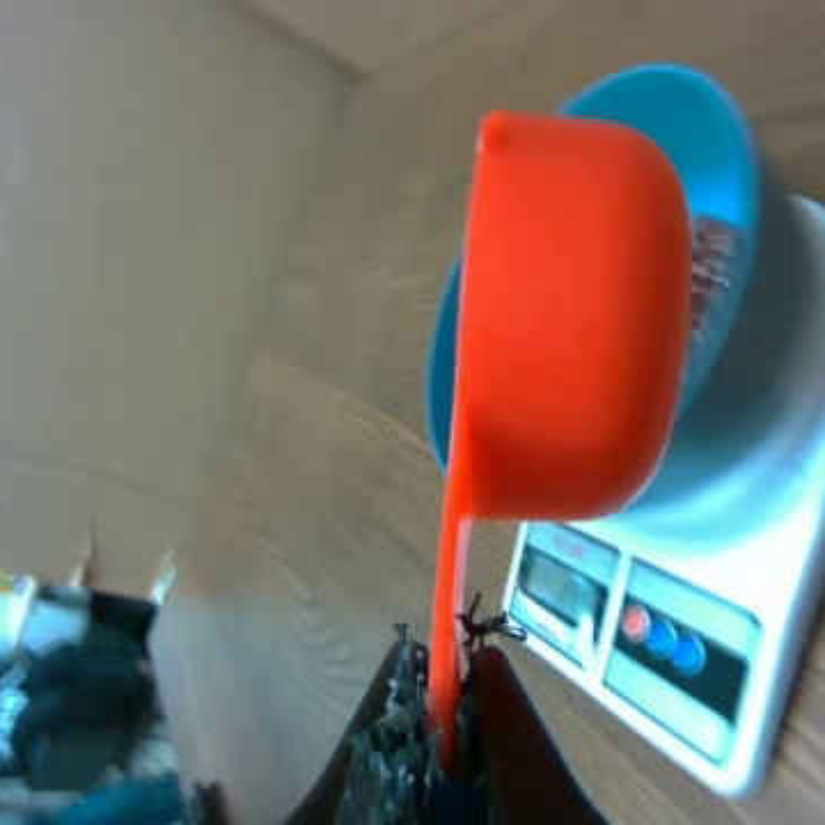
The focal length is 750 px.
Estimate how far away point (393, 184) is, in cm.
75.0
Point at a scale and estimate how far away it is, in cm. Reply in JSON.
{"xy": [663, 596], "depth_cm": 29.0}
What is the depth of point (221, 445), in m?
0.975
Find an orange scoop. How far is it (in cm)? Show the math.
Location: (576, 255)
Endpoints: (452, 436), (658, 454)
Apparent size = sqrt((658 - 452)^2 + (454 - 436)^2) = 207 px
Actual size ≈ 2.7 cm
Distance = focal length * actual size / apparent size = 750 * 2.7 / 207 = 9.8 cm
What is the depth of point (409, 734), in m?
0.067
